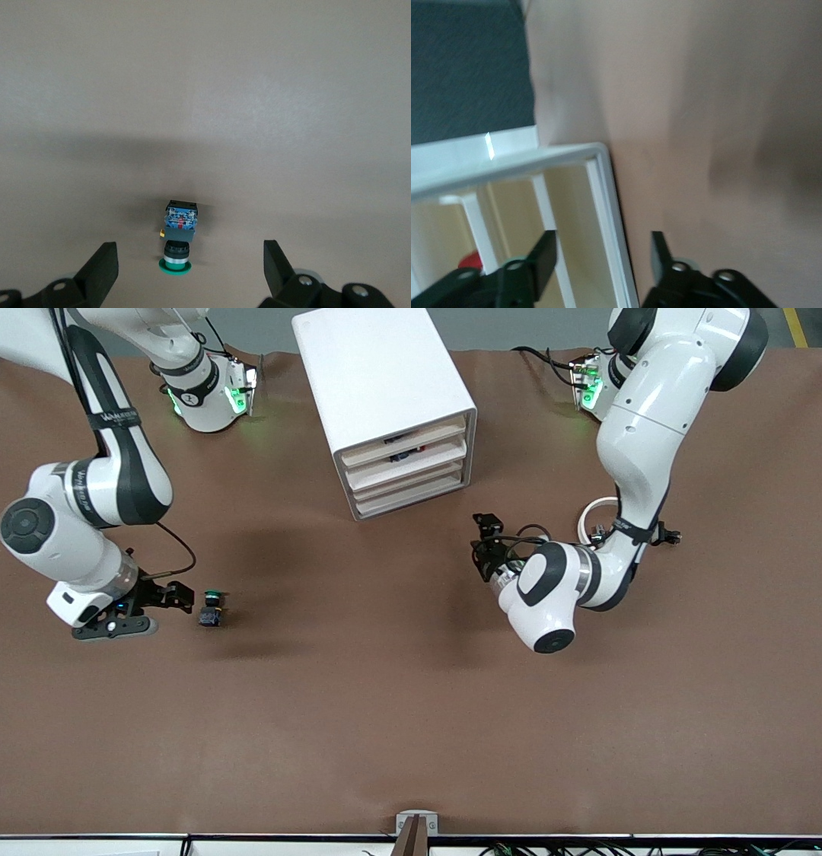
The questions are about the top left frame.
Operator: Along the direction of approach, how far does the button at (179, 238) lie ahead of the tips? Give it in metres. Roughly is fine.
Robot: Approximately 0.10m.
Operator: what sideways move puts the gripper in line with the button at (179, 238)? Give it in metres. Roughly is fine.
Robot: It comes to 0.02m left.
